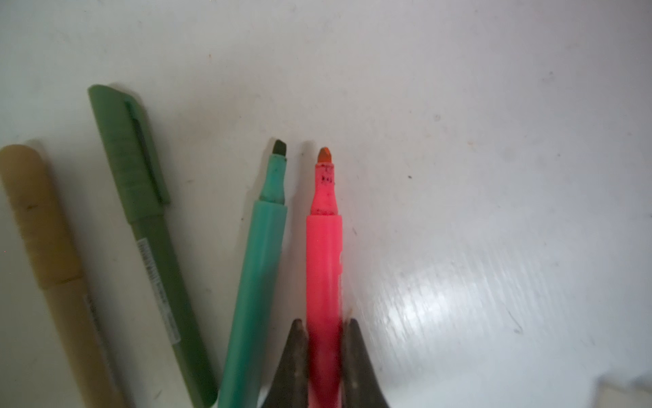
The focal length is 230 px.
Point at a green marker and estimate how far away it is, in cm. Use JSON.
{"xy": [243, 369], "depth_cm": 9.3}
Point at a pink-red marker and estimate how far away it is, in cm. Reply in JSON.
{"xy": [324, 221], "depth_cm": 8.7}
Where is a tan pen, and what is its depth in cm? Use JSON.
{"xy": [55, 238], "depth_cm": 9.6}
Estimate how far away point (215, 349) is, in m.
0.103
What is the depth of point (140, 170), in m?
0.096
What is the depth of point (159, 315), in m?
0.103
